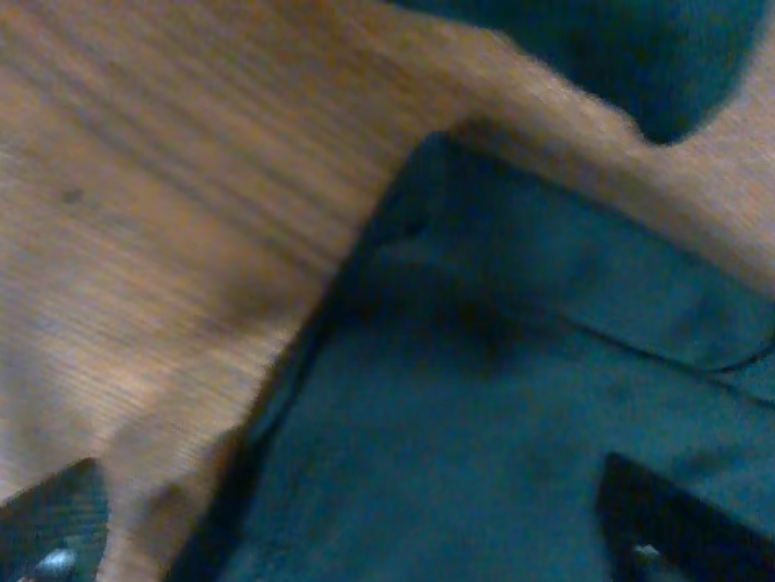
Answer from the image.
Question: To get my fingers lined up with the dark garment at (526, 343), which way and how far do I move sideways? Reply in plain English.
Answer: It comes to 4 cm right.

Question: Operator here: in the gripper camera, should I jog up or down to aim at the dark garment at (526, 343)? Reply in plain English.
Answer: Needs to go up.

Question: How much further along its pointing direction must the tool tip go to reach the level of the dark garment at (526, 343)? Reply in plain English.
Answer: Roughly 3 cm ahead of the tips.

